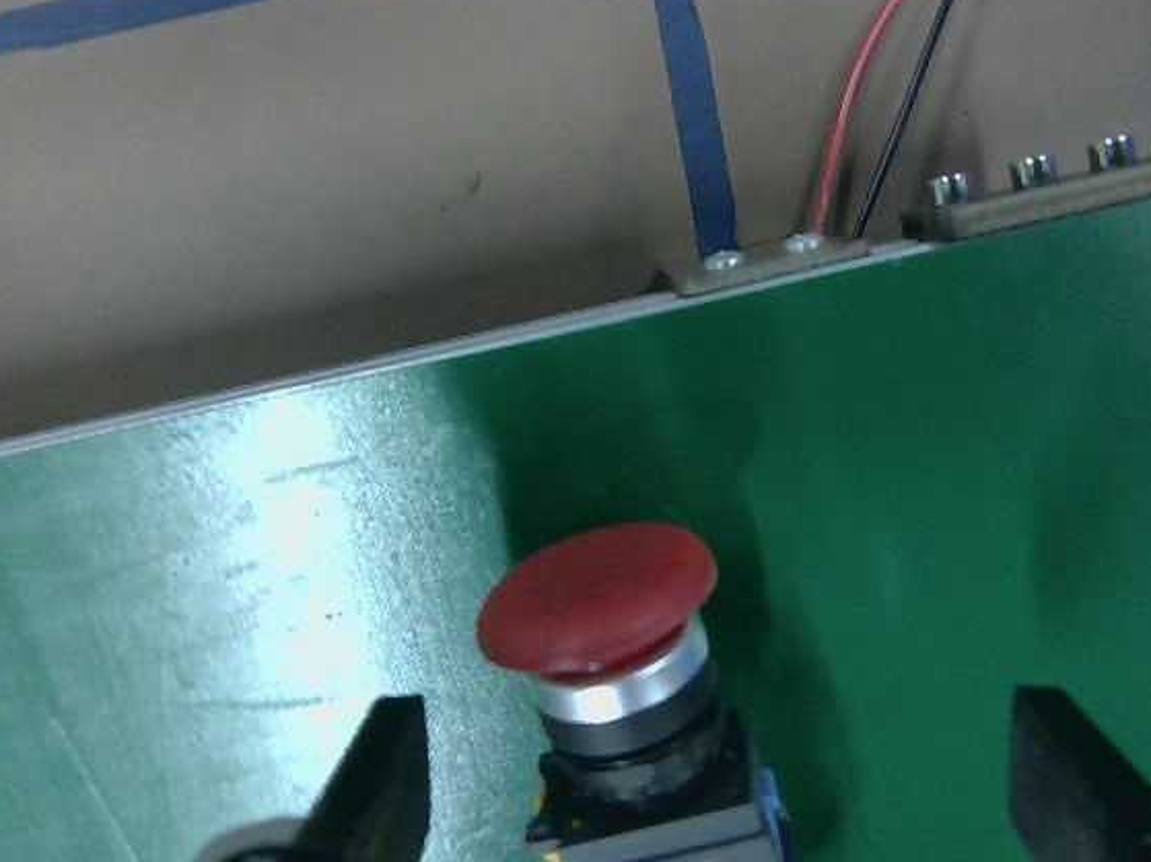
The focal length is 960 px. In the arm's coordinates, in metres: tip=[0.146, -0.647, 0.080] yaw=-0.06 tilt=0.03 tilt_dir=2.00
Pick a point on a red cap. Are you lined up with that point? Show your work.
Red cap: pixel (600, 599)
Going straight down, the gripper lands at: (712, 712)
Gap right in the image ≈ -0.017 m
Gap up in the image ≈ 0.023 m
Image right, in the arm's axes = (cos(yaw), sin(yaw)) = (cos(-0.06), sin(-0.06)) = (0.998, -0.060)
Image up, in the arm's axes = (-sin(yaw), cos(yaw)) = (0.060, 0.998)
Move = gap right × image right + gap up × image up = -0.017 × (0.998, -0.060) + 0.023 × (0.060, 0.998) = (-0.016, 0.024) m
Goal = tip + move = (0.146, -0.647) + (-0.016, 0.024) = (0.130, -0.623) m
Distance to move = √((-0.016)² + 0.024²) = 0.029 m
Lined up (within 0.02 m)? 0.029 ≥ 0.02, so no
